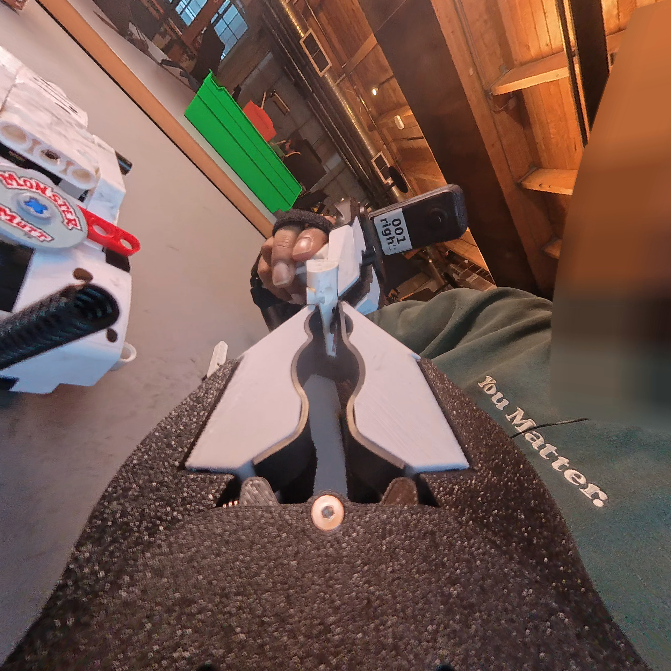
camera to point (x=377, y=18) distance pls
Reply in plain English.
3.10 metres, roughly.
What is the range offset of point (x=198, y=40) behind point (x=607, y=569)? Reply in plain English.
Around 3.48 metres deeper.
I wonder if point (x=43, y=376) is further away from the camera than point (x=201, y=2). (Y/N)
N.
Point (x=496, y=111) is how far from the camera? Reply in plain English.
Approximately 3.39 metres.
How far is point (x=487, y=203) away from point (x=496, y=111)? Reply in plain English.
It comes to 1.09 metres.
